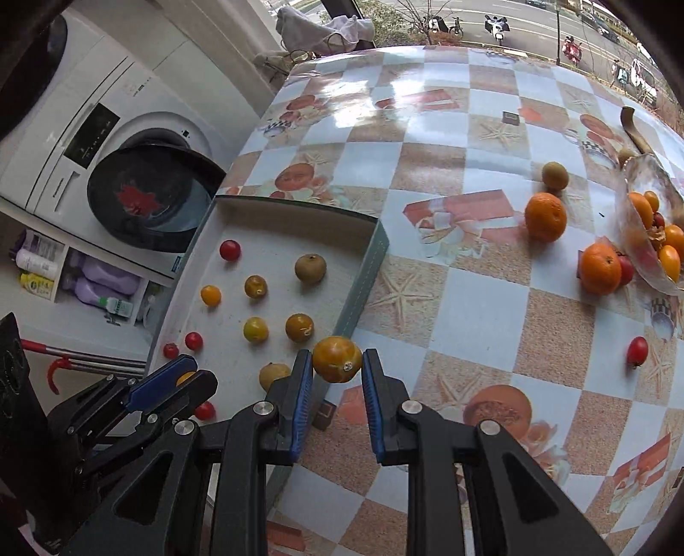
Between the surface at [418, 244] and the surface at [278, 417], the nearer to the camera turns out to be the surface at [278, 417].
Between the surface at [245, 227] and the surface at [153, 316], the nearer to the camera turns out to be the surface at [245, 227].
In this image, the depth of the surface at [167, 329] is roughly 26.7 centimeters.
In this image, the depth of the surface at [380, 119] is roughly 25.5 centimeters.
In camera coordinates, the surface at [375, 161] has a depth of 24.0 centimeters.
